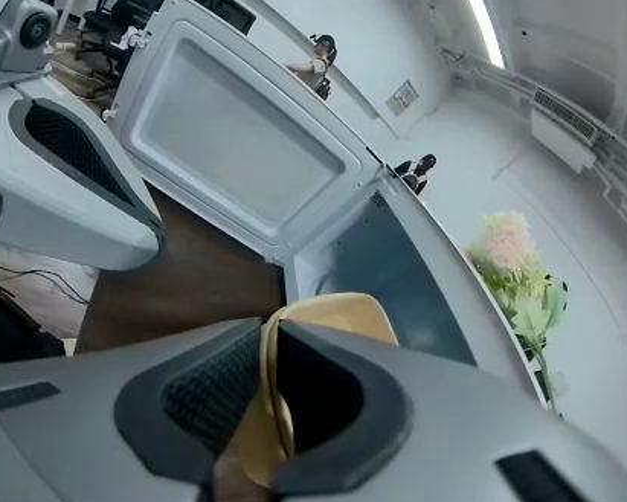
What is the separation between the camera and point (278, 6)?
6.256 feet

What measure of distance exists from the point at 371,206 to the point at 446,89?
14.968 feet

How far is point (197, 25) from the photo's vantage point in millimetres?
155

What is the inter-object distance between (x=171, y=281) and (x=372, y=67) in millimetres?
3881

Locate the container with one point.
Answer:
[337,321]

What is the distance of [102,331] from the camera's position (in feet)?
0.55

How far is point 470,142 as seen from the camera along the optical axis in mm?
3119

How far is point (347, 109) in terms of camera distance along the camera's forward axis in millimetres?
3272

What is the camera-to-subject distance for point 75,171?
0.186ft

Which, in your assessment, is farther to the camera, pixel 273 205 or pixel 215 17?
pixel 273 205

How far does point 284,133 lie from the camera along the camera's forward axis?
0.870 ft

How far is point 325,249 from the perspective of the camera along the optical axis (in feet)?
1.36

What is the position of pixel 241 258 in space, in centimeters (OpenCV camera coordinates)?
(-11.7, 1.4, 36.9)

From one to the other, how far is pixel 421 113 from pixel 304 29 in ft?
8.14

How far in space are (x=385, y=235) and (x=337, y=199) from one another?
0.479 ft

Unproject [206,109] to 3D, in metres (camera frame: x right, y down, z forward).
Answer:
(-0.129, -0.173, 0.229)

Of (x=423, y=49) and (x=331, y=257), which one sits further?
(x=423, y=49)

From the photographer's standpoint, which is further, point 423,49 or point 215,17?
point 423,49
